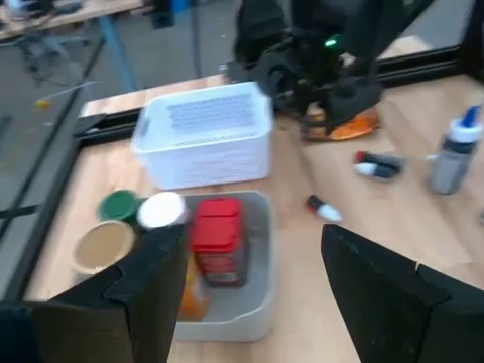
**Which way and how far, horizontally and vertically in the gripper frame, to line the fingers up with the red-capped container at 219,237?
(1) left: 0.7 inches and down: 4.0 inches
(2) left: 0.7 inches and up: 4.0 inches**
(1) left: 0.7 inches and down: 4.0 inches

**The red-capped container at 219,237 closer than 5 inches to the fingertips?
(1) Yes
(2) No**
(2) No

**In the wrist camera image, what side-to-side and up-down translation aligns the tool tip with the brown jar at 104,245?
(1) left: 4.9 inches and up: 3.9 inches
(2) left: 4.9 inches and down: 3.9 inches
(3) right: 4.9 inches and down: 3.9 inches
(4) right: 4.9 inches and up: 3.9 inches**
(2) left: 4.9 inches and down: 3.9 inches

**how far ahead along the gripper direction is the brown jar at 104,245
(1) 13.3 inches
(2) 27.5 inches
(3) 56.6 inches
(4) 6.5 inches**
(4) 6.5 inches

